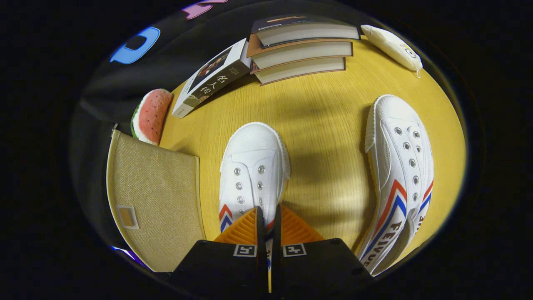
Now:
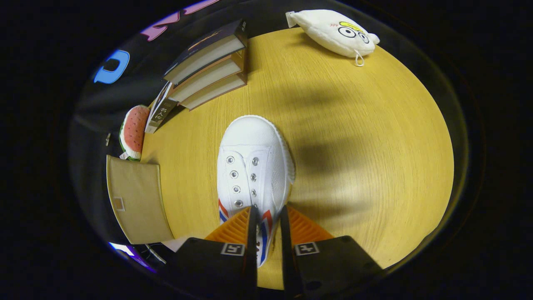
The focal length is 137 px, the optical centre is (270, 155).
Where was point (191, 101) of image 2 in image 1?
[276, 71]
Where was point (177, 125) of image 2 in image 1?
[239, 101]
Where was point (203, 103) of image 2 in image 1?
[289, 78]
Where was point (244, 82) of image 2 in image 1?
[345, 67]
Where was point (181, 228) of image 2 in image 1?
hidden
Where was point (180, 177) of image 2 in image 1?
hidden
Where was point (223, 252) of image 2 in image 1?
on the gripper
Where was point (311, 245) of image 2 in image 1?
on the gripper
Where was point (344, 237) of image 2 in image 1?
on the gripper
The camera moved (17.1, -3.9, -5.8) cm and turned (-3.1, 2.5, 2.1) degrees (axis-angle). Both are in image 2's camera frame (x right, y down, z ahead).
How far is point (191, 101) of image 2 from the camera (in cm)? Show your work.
Same point in image 1: (276, 71)
Lens distortion: too large to triangulate
Depth by eye ≈ 24.6 cm
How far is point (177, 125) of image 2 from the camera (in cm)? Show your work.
Same point in image 1: (239, 101)
Lens distortion: too large to triangulate
Depth by eye ≈ 29.4 cm
